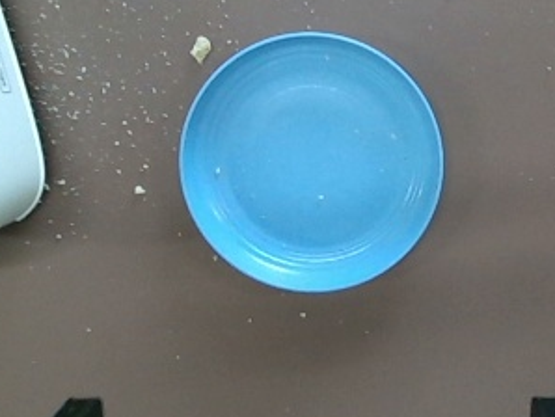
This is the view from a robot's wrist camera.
* **real distance the blue plate seen at (311, 161) to pixel (170, 62):** 13.3 centimeters
* **distance camera to the blue plate seen at (311, 161):** 56.1 centimeters
* **depth to pixel (170, 62):** 56.2 centimeters
